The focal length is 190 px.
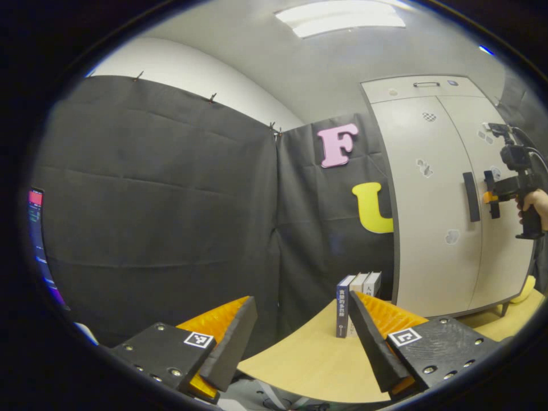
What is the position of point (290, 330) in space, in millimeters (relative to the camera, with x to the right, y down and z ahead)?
(87, 1145, 1151)

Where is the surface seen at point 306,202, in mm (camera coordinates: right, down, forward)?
(215, -19, 1185)

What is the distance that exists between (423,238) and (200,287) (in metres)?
0.910

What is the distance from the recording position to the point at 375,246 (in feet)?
2.898

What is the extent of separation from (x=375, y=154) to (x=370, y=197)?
31.9cm

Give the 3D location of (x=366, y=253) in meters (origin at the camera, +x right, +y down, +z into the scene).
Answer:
(0.522, 0.314, 0.916)

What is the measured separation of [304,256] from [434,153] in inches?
39.11

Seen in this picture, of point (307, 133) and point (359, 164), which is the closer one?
point (359, 164)

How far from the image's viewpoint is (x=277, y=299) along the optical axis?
1103mm

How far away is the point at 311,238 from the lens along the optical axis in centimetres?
111.9

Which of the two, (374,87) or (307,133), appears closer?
(374,87)

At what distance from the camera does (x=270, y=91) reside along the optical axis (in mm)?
2101

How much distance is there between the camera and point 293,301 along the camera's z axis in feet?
3.770

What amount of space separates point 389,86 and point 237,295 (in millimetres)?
1314

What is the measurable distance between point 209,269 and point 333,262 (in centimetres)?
72.0

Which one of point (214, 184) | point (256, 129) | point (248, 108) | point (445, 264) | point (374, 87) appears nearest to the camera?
point (445, 264)

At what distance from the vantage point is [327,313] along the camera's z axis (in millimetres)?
672

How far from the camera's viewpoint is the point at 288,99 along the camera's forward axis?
2.285 metres

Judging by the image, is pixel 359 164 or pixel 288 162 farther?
pixel 288 162

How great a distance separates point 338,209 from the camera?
1049mm

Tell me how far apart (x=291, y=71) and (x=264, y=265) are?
237.3 centimetres

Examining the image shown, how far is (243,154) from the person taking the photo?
1.111m

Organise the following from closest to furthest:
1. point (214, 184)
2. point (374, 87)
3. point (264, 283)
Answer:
point (374, 87), point (214, 184), point (264, 283)
